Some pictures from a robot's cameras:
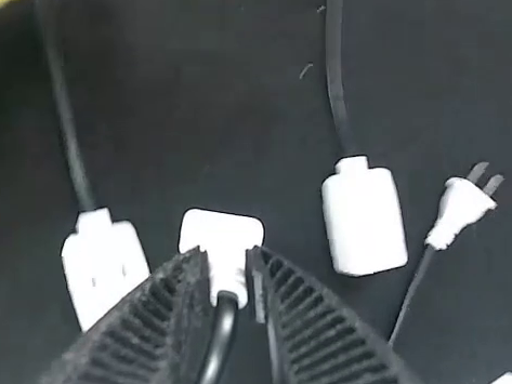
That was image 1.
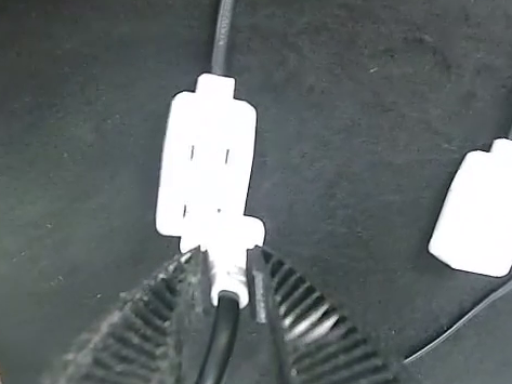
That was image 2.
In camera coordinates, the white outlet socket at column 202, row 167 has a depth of 17.1 cm.
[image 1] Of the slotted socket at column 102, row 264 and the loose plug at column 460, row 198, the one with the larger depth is the loose plug.
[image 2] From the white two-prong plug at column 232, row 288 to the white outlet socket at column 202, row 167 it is 5.6 cm.
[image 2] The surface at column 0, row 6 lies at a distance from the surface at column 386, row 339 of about 21.0 cm.
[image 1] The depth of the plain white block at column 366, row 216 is 23.7 cm.
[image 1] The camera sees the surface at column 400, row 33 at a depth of 26.5 cm.
